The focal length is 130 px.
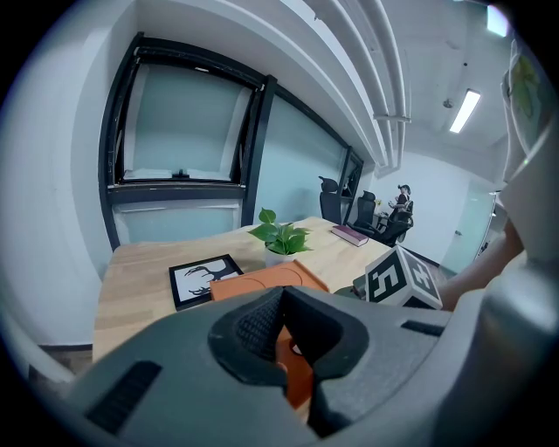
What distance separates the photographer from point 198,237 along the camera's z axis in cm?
88.9

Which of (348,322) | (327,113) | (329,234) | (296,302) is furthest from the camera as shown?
(327,113)

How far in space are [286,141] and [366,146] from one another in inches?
56.33

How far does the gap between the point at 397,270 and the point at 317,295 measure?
3.75 inches

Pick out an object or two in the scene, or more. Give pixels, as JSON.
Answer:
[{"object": "orange wall", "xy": [299, 372]}]

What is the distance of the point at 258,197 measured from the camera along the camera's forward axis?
1.154 m

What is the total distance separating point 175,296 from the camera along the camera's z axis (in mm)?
247

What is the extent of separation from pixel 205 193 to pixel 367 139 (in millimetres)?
2321

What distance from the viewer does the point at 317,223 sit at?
1024 millimetres

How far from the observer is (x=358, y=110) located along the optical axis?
3.534 feet

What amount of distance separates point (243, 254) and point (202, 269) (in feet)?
0.542

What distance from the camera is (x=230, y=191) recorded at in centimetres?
87.8

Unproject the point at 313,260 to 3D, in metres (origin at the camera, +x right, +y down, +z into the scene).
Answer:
(0.136, 0.159, 0.539)

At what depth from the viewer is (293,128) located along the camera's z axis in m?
1.104

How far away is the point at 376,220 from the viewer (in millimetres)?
2775

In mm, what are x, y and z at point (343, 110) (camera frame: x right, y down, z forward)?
(602, -1086, 970)

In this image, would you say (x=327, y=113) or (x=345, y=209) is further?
(x=345, y=209)

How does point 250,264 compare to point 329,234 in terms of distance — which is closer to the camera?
point 250,264
